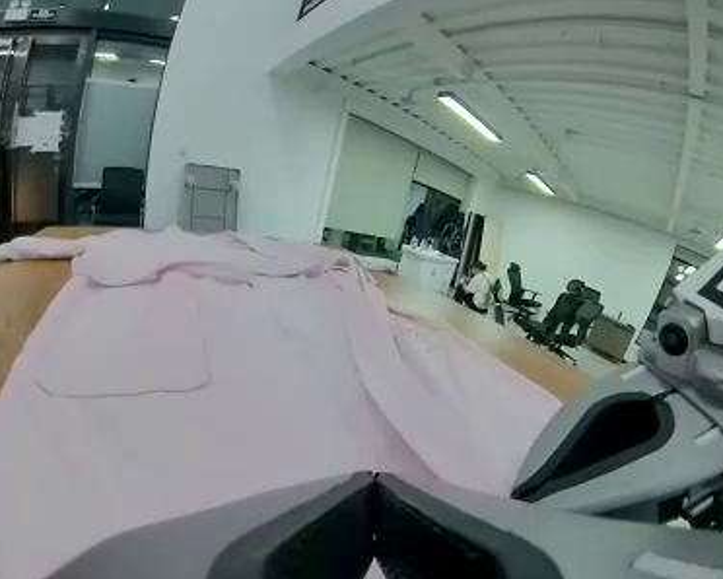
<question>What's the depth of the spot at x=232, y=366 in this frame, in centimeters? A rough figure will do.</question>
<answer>The camera is 25 centimeters from the spot at x=232, y=366.</answer>
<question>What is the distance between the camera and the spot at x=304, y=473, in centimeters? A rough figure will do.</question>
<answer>Maybe 16 centimeters.</answer>
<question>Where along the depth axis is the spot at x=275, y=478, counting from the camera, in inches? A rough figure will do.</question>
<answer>6 inches.</answer>
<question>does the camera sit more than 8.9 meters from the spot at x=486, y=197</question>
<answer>Nope</answer>
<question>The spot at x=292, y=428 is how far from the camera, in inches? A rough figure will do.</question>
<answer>Depth: 8 inches.</answer>
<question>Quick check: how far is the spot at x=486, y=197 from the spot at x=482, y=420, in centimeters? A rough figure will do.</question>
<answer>Just about 698 centimeters.</answer>
